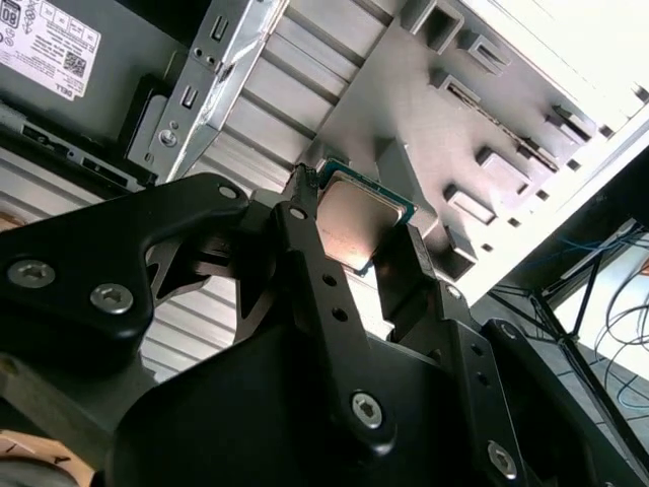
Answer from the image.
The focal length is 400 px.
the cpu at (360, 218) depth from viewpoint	0.154m.
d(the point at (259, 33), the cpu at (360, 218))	0.182m.
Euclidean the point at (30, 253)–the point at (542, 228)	0.472m.
